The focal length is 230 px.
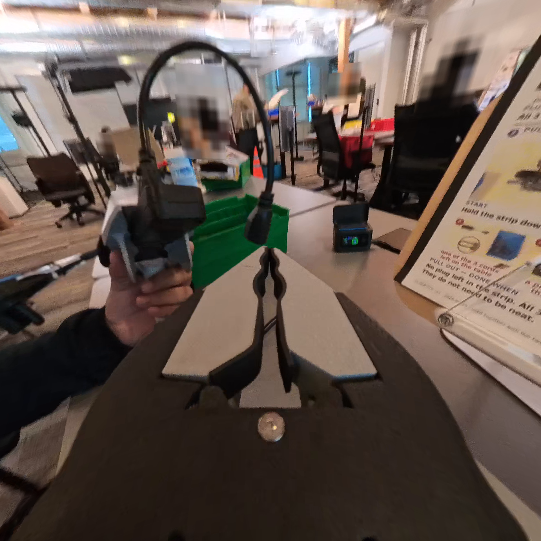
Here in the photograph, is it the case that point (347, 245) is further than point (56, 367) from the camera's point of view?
Yes

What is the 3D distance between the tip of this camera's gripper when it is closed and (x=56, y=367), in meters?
0.32

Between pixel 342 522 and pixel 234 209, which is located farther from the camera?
pixel 234 209

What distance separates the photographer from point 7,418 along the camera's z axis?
269mm

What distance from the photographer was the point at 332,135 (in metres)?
2.26

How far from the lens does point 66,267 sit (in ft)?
0.76

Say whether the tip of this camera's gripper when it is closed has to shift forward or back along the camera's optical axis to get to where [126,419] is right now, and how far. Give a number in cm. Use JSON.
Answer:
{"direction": "back", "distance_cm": 9.9}

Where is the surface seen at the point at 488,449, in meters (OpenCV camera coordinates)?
(0.191, 0.156, 0.199)

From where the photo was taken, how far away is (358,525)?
3.8cm

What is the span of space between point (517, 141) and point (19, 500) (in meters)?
1.52

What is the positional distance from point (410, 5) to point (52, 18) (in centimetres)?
634.5

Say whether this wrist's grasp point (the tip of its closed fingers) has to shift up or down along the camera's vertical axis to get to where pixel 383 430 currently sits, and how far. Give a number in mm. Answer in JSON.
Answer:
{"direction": "down", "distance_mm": 49}

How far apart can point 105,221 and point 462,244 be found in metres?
0.34

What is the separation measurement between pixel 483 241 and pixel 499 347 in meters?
0.09

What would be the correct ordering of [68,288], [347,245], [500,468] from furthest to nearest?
1. [68,288]
2. [347,245]
3. [500,468]

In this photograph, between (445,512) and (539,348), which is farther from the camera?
(539,348)

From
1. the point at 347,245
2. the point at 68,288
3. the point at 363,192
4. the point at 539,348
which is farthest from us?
the point at 363,192

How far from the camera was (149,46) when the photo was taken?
14.206ft

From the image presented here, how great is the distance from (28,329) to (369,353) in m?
2.28

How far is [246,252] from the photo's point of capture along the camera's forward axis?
466 millimetres

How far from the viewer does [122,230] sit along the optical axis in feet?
0.68

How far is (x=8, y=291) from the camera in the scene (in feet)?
0.64

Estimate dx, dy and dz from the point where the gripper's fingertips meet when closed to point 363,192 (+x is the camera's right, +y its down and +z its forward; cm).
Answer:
(129.3, -106.3, 299.8)

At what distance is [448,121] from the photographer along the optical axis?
5.023ft

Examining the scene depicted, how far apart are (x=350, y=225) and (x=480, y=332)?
338 millimetres

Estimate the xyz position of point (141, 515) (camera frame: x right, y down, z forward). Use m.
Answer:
(-0.022, 0.041, 0.038)

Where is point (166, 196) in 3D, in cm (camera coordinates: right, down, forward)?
(-6.8, -4.9, 15.0)
